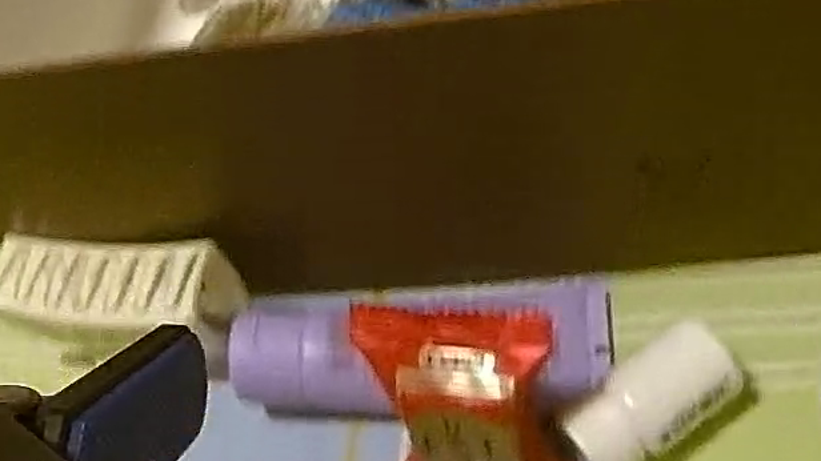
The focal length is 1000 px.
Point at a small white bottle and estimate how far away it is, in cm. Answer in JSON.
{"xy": [656, 404], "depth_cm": 24.8}
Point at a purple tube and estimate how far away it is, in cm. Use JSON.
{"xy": [307, 359], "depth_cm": 27.2}
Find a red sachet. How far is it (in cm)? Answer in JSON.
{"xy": [465, 411], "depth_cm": 23.1}
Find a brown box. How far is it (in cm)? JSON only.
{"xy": [521, 163], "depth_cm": 25.4}
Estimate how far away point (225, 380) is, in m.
0.301
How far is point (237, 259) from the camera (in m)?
0.299
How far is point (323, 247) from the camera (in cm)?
29.0
